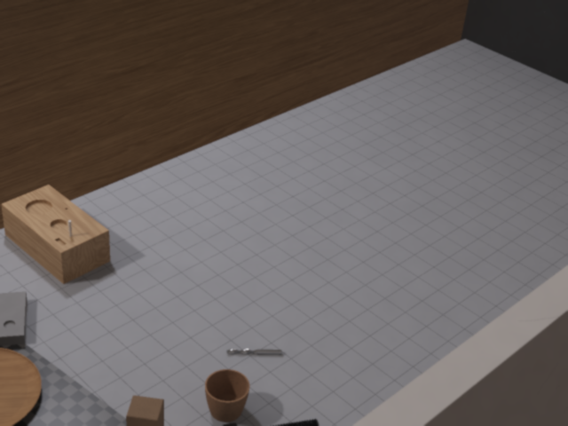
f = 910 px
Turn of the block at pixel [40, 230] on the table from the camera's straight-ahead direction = 49°
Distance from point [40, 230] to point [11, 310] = 5.4 in
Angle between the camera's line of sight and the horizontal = 35°
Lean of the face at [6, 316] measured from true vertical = 88°
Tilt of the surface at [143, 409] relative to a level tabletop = 0°
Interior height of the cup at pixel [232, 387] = 1.4 in
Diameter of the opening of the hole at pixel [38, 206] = 1.6 in
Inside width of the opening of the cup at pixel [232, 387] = 2.1 in
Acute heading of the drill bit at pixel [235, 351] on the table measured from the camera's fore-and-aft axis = 83°
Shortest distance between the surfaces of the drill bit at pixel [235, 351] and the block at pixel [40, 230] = 10.2 in
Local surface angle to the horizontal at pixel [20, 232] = 90°
